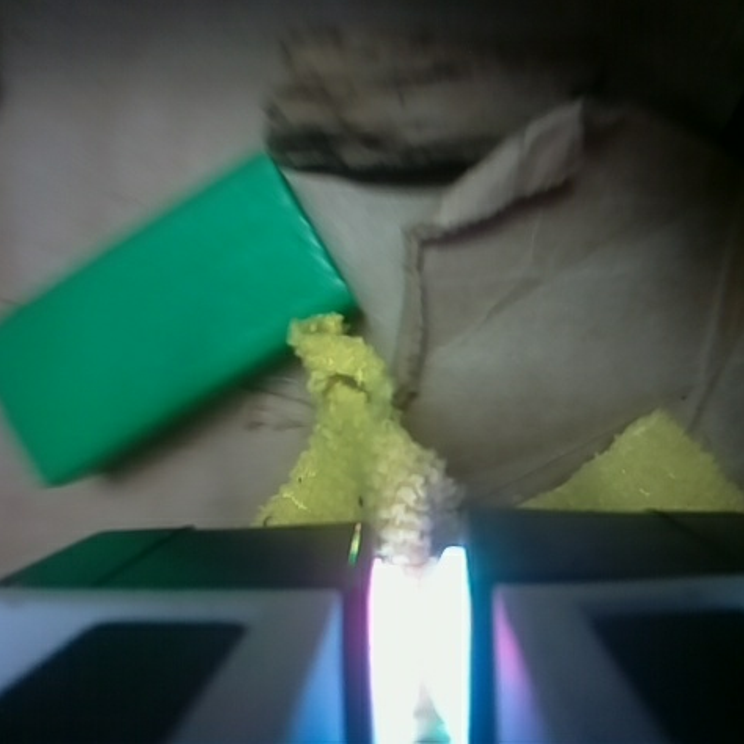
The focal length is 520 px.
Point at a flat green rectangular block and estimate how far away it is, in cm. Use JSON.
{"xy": [159, 358], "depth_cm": 8.2}
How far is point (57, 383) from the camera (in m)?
0.08
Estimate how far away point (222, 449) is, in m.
0.10
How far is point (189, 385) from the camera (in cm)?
8.2
